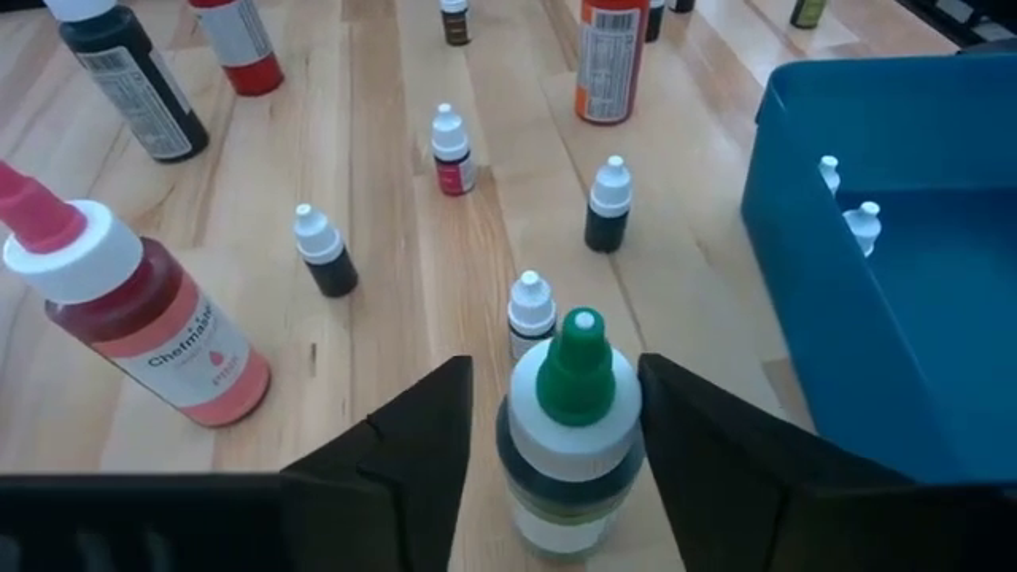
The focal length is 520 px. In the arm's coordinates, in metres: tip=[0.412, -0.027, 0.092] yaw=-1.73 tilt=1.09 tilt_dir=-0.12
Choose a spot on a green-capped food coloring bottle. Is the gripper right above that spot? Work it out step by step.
Green-capped food coloring bottle: pixel (569, 431)
Spot straight below the gripper: (560, 380)
Error right in the picture ≈ 0.001 m
Error up in the picture ≈ -0.013 m
Picture right, in the arm's axes = (cos(yaw), sin(yaw)) = (cos(-1.73), sin(-1.73)) = (-0.159, -0.987)
Picture up, in the arm's axes = (-sin(yaw), cos(yaw)) = (0.987, -0.159)
Move = error right × picture right + error up × picture up = 0.001 × (-0.159, -0.987) + (-0.013) × (0.987, -0.159) = (-0.013, 0.001) m
Goal = tip + move = (0.412, -0.027) + (-0.013, 0.001) = (0.399, -0.026) m
Length of the move = √((-0.013)² + 0.001²) = 0.013 m
Lined up (within 0.02 m)? 0.013 < 0.02, so yes
